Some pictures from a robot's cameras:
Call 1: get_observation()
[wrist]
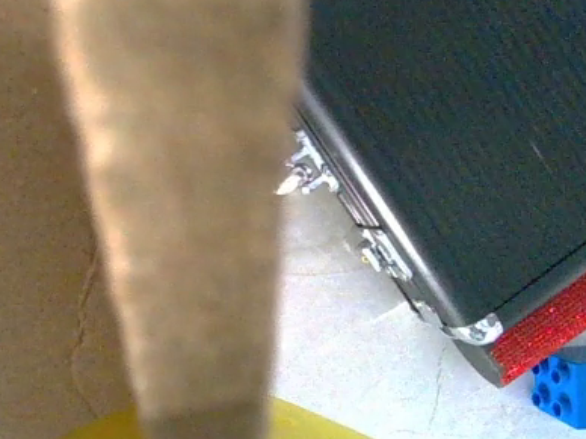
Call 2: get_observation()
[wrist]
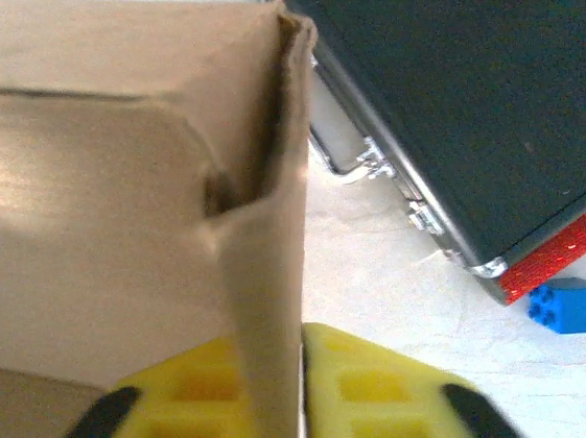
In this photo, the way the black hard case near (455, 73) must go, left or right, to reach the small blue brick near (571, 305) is right.
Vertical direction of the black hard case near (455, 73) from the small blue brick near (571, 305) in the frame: up
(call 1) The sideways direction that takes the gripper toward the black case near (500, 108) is right.
